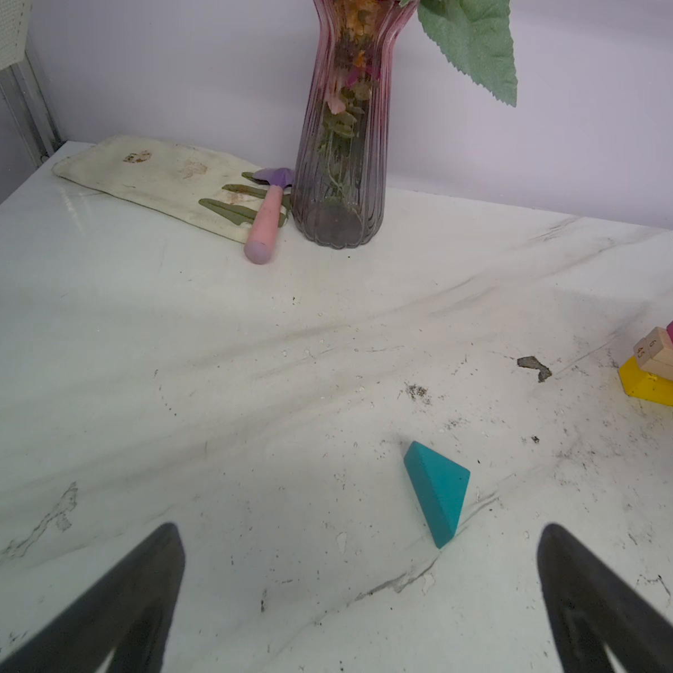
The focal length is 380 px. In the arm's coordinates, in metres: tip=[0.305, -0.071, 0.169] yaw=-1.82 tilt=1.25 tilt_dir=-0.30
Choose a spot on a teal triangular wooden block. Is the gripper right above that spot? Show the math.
Teal triangular wooden block: at (439, 478)
Going straight down, the gripper lands at: (317, 649)
Error right in the image ≈ 0.068 m
Error up in the image ≈ 0.076 m
Image right, in the arm's axes = (cos(yaw), sin(yaw)) = (cos(-1.82), sin(-1.82)) = (-0.247, -0.969)
Image up, in the arm's axes = (-sin(yaw), cos(yaw)) = (0.969, -0.247)
Move = error right × image right + error up × image up = 0.068 × (-0.247, -0.969) + 0.076 × (0.969, -0.247) = (0.057, -0.085) m
New position = tip + move = (0.305, -0.071) + (0.057, -0.085) = (0.362, -0.156) m
Length of the move = √(0.057² + (-0.085)²) = 0.102 m
Lined up (within 0.02 m)? 0.102 ≥ 0.02, so no
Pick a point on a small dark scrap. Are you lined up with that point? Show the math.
Small dark scrap: at (529, 363)
Going straight down, the gripper lands at: (317, 649)
Error right in the image ≈ 0.181 m
Error up in the image ≈ 0.197 m
Image right, in the arm's axes = (cos(yaw), sin(yaw)) = (cos(-1.82), sin(-1.82)) = (-0.247, -0.969)
Image up, in the arm's axes = (-sin(yaw), cos(yaw)) = (0.969, -0.247)
Move = error right × image right + error up × image up = 0.181 × (-0.247, -0.969) + 0.197 × (0.969, -0.247) = (0.146, -0.224) m
New position = tip + move = (0.305, -0.071) + (0.146, -0.224) = (0.451, -0.295) m
Length of the move = √(0.146² + (-0.224)²) = 0.267 m
Lined up (within 0.02 m)? 0.267 ≥ 0.02, so no
